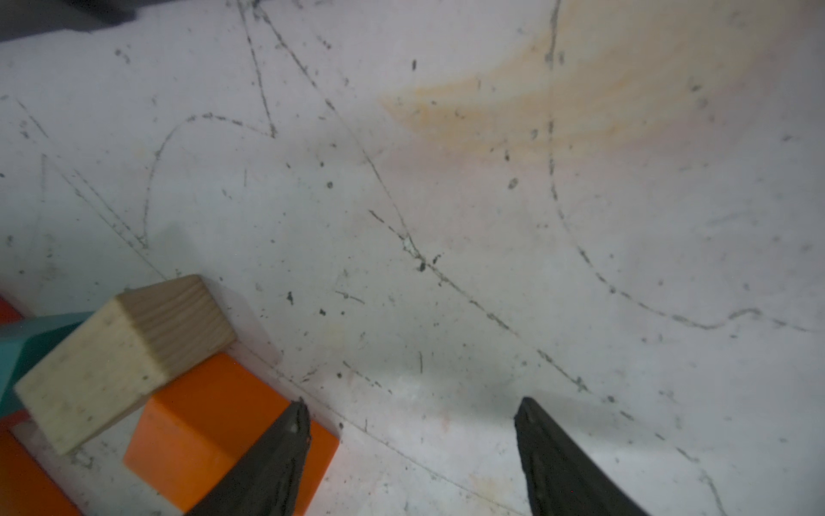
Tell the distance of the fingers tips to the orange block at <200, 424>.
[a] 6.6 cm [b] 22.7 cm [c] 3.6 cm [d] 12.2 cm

[a] 6.6 cm

